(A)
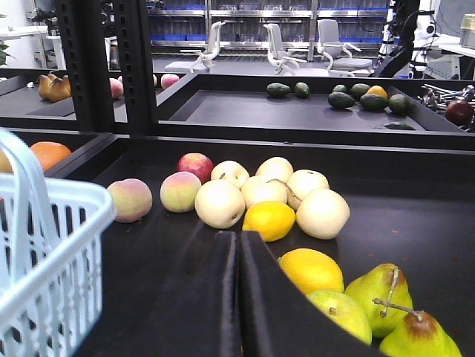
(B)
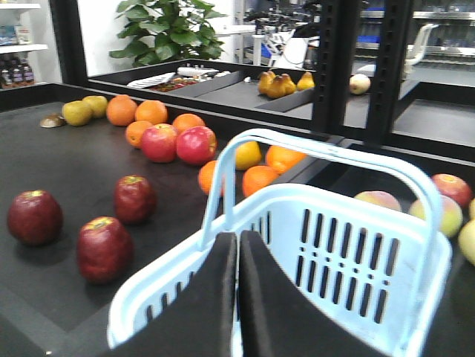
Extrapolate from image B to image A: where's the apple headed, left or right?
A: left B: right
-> B
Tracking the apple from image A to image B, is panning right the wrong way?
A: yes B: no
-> A
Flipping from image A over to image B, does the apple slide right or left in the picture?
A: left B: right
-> A
